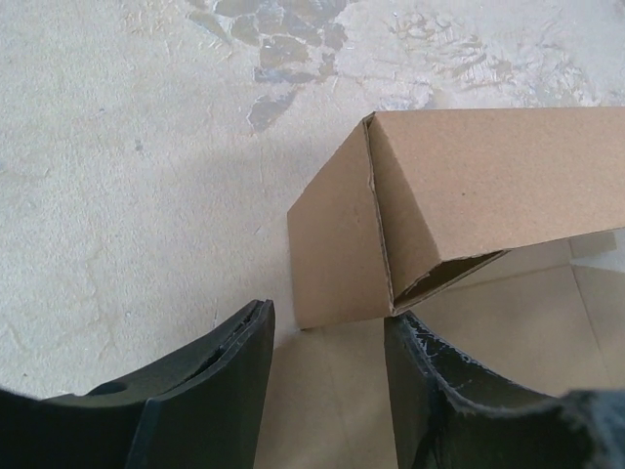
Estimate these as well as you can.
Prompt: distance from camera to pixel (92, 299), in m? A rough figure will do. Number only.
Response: 0.17

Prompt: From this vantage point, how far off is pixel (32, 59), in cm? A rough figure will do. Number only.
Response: 19

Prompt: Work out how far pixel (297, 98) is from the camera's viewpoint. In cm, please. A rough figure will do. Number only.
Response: 22

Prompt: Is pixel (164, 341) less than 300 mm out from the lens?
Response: yes

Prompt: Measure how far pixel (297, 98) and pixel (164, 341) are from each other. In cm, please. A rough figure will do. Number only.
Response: 13

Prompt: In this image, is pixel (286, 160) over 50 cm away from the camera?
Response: no

